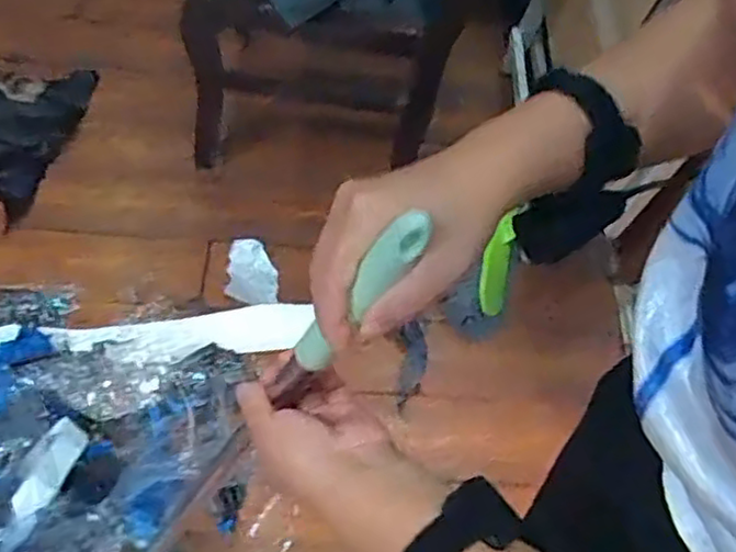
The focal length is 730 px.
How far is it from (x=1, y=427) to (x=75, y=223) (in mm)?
433

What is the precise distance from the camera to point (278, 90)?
141.1cm

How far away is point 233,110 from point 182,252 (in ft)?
0.954

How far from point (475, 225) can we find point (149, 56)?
4.402 feet

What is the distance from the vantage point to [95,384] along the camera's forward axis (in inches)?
46.27

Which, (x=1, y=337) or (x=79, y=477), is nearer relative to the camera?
(x=79, y=477)

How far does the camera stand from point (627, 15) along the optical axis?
123.7cm

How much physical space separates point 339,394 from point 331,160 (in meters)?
1.040

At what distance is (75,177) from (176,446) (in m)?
0.605

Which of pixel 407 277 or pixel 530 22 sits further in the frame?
pixel 530 22

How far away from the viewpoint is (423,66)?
1.249 meters

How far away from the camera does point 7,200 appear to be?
1.397m

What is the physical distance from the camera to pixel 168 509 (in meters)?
1.035

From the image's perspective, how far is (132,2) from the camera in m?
1.674

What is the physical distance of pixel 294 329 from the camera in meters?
1.301

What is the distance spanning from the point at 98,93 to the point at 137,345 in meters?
0.546

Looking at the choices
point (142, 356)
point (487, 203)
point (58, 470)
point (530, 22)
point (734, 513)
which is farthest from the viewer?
point (530, 22)

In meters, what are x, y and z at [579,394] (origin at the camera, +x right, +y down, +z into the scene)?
(0.375, 0.209, 1.323)

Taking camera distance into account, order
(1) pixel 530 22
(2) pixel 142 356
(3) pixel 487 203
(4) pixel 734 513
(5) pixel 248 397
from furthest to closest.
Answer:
(1) pixel 530 22 → (2) pixel 142 356 → (5) pixel 248 397 → (3) pixel 487 203 → (4) pixel 734 513

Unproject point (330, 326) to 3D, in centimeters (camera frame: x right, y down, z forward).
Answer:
(-1.9, 2.5, 36.5)

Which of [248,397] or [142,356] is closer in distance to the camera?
[248,397]

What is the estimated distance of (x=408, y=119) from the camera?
1.346m

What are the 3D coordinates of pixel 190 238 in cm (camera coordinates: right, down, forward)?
(-34.5, -7.3, 141.6)
